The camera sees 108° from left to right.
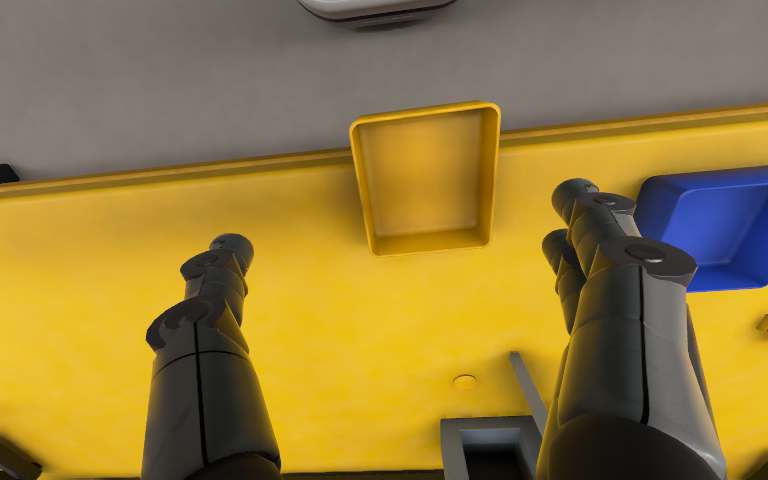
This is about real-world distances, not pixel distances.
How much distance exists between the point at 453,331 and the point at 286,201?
0.918 ft

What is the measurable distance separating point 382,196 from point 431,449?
0.534 m

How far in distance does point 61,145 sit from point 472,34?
57.10 inches

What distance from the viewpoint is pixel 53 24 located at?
0.838 meters

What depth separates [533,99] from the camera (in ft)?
2.986

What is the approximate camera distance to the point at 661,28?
0.814 m

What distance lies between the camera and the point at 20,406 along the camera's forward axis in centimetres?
51.0

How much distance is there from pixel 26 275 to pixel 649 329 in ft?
1.950

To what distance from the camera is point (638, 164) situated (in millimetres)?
279

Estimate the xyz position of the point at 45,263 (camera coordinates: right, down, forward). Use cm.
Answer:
(-42.2, 2.9, 35.2)

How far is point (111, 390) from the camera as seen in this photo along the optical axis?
0.481m

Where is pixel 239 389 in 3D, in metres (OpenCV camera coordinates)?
(-0.031, 0.032, 0.060)

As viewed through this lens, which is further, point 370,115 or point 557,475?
point 370,115

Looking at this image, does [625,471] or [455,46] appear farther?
[455,46]

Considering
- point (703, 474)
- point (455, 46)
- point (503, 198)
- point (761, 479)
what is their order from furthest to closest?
point (455, 46)
point (761, 479)
point (503, 198)
point (703, 474)

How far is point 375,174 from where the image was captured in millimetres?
286

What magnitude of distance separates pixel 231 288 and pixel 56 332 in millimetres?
544

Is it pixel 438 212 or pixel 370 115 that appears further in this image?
pixel 438 212

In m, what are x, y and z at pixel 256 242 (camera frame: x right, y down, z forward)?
(-0.149, 0.003, 0.331)

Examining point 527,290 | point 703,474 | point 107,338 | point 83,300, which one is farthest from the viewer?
point 107,338

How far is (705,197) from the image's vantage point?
29.1cm

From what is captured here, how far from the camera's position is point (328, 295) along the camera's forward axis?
36.9cm

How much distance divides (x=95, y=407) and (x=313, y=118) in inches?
34.74
